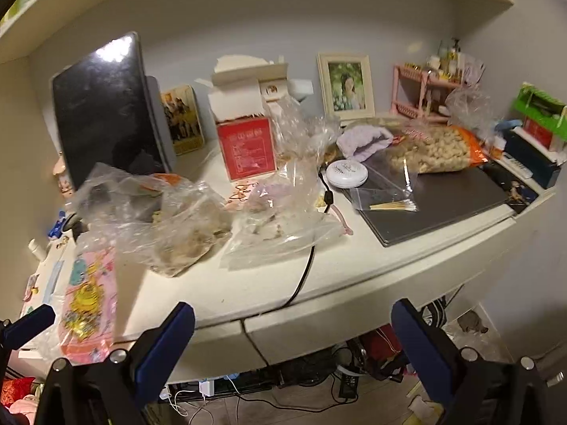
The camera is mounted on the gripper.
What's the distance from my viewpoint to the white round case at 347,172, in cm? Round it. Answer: approx. 40 cm
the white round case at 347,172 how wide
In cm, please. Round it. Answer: approx. 7 cm
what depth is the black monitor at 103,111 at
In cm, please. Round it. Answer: approx. 31 cm
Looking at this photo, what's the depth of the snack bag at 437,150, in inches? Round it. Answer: approx. 15 in
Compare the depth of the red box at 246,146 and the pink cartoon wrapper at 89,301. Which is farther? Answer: the red box
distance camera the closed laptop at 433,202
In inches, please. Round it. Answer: approx. 14 in
